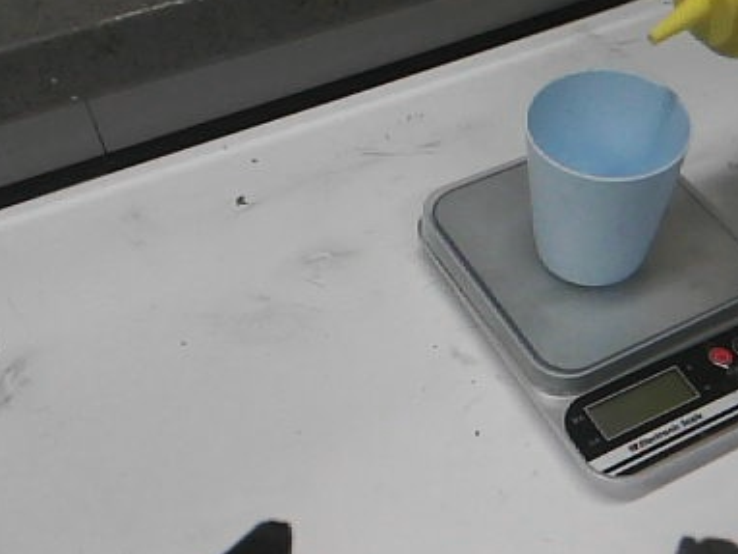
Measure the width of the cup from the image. 6.6 cm.
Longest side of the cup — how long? 10.1 cm.
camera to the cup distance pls 46.3 cm.
